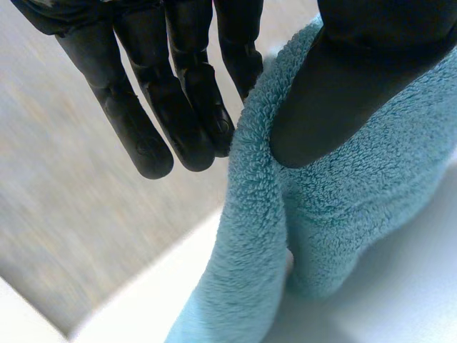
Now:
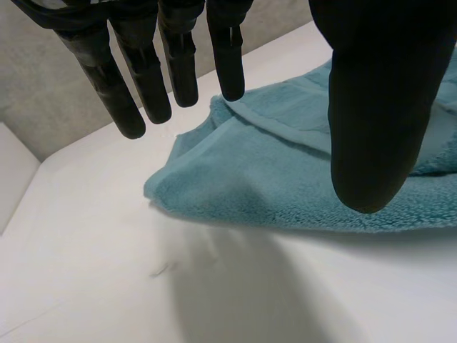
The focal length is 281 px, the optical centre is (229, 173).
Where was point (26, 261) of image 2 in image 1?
out of view
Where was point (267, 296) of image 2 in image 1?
out of view
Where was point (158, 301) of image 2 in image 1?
out of view
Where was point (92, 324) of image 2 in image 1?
out of view
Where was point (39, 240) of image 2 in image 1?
out of view
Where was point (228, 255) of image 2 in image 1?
out of view
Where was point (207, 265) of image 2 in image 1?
out of view
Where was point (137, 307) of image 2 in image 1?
out of view
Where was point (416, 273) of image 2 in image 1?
out of view
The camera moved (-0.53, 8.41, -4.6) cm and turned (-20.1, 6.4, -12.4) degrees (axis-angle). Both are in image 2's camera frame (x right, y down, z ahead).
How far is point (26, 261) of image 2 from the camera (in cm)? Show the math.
Match in image 1: out of view, so can't triangulate
Depth ≈ 36.0 cm
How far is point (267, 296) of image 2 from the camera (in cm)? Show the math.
Match in image 1: out of view, so can't triangulate
Depth ≈ 19.3 cm
